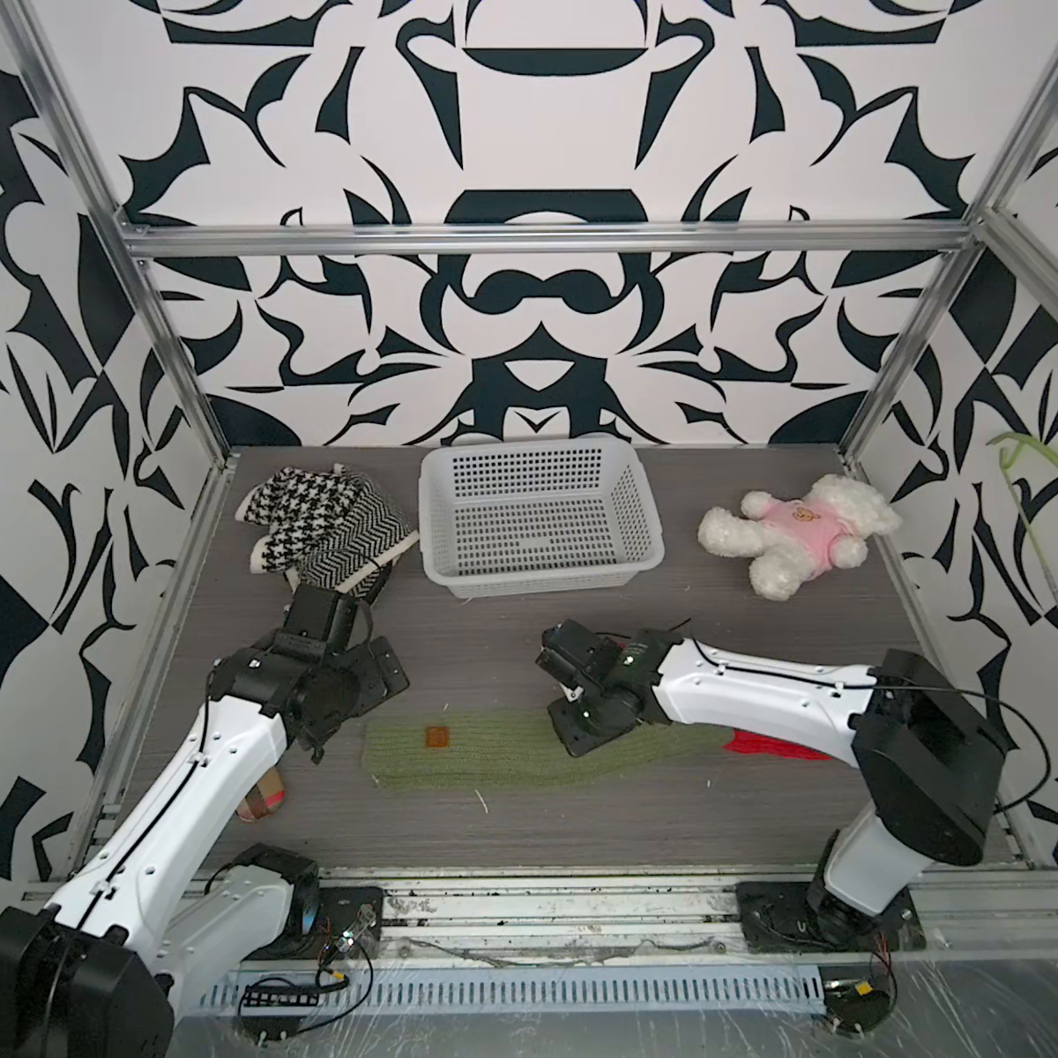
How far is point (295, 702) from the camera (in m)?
0.561
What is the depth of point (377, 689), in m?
0.726
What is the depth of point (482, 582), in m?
0.957
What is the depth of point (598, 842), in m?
0.811
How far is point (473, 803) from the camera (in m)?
0.842
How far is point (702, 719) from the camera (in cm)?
58.9
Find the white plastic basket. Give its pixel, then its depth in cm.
(495, 523), 111.3 cm
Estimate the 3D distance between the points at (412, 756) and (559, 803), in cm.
19.6
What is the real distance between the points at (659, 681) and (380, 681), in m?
0.306
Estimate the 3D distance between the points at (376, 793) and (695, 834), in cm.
39.9
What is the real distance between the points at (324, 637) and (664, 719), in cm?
32.6
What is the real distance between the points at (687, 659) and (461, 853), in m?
0.405
